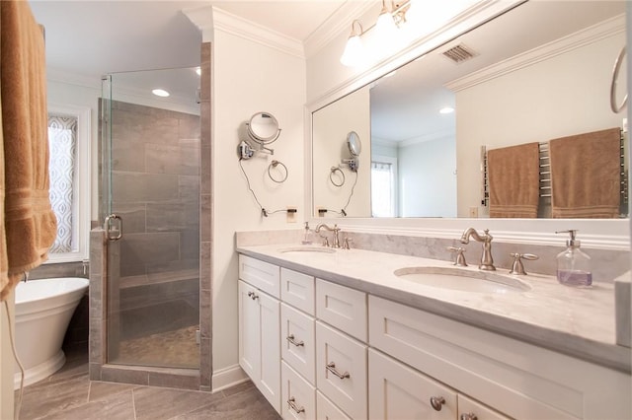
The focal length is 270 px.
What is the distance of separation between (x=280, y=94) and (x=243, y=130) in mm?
442

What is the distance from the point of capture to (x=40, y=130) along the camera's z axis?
80 cm

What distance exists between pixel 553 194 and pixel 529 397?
0.74m

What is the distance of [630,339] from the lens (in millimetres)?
425

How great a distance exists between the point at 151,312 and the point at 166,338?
23 cm

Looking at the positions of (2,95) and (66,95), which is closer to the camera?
(2,95)

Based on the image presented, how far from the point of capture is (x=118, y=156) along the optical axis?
2076 mm

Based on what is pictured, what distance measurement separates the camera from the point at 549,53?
977mm

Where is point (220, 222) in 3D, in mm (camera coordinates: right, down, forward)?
(-609, 79, 1750)

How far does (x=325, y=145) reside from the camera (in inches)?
79.6

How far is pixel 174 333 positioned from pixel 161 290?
34 cm

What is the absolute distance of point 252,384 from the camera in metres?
1.78

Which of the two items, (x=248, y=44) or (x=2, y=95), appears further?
(x=248, y=44)

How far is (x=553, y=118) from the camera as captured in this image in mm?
970

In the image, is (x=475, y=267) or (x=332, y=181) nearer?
(x=475, y=267)

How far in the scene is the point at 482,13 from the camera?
113 centimetres

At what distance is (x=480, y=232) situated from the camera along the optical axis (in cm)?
114

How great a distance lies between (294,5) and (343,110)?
0.70m

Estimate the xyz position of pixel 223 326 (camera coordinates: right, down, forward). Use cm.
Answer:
(-59, 74, 174)

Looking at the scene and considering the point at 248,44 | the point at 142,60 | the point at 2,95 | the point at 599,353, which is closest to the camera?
the point at 599,353

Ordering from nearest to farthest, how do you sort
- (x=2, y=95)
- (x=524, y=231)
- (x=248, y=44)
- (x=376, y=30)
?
1. (x=2, y=95)
2. (x=524, y=231)
3. (x=376, y=30)
4. (x=248, y=44)

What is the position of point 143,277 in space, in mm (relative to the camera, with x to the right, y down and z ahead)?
(-1327, 521, 2107)

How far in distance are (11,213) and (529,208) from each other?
5.16 feet
